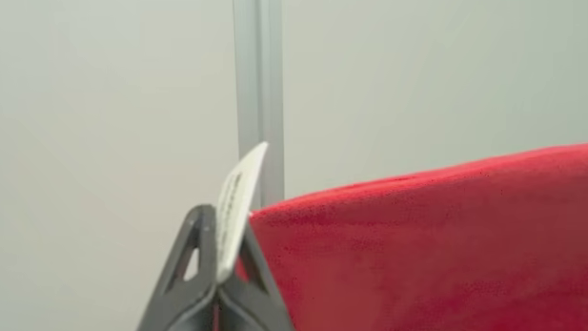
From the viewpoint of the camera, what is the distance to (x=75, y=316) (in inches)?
18.98

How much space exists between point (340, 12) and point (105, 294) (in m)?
0.484

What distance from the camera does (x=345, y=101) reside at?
68.4cm

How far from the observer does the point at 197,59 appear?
570 millimetres

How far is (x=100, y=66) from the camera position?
0.505 m

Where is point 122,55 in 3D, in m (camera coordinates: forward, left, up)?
(0.519, 0.197, 0.128)

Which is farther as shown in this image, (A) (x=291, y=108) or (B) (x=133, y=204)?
(A) (x=291, y=108)

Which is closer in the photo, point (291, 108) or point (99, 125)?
point (99, 125)

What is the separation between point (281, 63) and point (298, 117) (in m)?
0.075

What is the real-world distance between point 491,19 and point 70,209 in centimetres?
71.0

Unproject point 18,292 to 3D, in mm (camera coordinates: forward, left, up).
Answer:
(449, 296, -137)

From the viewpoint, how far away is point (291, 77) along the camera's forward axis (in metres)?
0.635

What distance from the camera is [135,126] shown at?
528 millimetres

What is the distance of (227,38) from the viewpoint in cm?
59.1

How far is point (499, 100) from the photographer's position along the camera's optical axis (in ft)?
2.775

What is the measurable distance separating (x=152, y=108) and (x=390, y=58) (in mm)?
364

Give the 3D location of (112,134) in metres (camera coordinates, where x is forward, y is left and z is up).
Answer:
(0.513, 0.208, 0.037)

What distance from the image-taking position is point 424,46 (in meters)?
0.756

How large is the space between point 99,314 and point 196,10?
38.4cm

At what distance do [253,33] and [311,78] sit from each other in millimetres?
102
